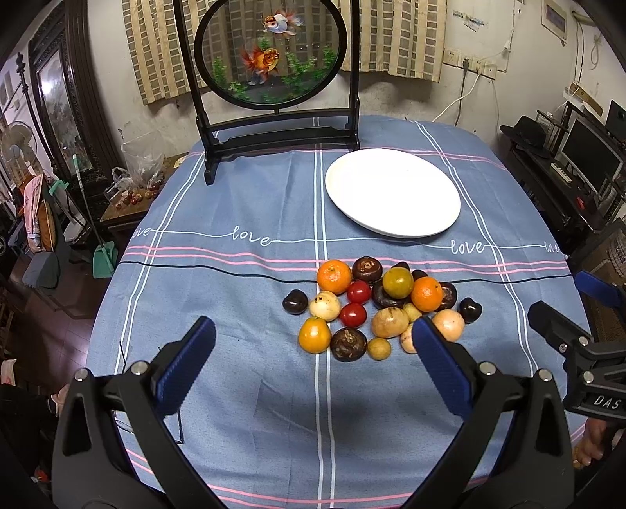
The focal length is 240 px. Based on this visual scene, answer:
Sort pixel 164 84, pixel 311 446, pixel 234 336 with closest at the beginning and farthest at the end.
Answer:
pixel 311 446, pixel 234 336, pixel 164 84

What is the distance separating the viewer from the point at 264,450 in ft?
0.622

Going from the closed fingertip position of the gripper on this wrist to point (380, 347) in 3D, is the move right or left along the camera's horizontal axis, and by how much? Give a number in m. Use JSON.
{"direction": "right", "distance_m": 0.077}

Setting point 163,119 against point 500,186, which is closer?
point 500,186

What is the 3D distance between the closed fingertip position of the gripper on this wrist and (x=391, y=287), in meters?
0.168

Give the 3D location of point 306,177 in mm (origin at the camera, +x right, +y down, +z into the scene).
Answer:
(-13, -144, 477)

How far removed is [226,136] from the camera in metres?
0.581

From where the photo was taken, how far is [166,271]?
0.345m

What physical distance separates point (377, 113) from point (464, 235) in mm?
963

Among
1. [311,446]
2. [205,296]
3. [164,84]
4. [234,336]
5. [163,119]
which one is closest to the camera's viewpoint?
[311,446]

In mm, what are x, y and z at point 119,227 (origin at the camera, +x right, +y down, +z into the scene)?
(-979, -106, 928)

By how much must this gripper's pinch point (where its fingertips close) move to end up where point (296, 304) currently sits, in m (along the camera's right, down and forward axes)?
(-0.020, 0.035, 0.165)

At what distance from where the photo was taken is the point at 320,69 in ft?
1.286

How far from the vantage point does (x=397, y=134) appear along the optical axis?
1.867 feet

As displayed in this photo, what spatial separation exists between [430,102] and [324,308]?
3.961 ft

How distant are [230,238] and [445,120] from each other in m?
1.213

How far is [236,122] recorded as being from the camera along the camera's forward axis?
0.469 meters

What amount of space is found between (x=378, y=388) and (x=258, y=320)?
0.171 metres

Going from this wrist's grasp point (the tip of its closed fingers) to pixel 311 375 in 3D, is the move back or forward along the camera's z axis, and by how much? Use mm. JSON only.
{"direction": "forward", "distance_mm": 119}

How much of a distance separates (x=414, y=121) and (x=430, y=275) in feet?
1.753

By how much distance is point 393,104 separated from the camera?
998 mm

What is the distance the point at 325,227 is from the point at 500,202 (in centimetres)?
39.4

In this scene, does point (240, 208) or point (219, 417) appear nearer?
point (219, 417)

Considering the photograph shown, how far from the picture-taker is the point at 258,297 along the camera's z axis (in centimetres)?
31.9

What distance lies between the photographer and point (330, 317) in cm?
27.9

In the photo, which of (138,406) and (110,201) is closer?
(138,406)

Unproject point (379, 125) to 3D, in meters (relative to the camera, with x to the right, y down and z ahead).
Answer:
(0.190, -0.350, 0.605)
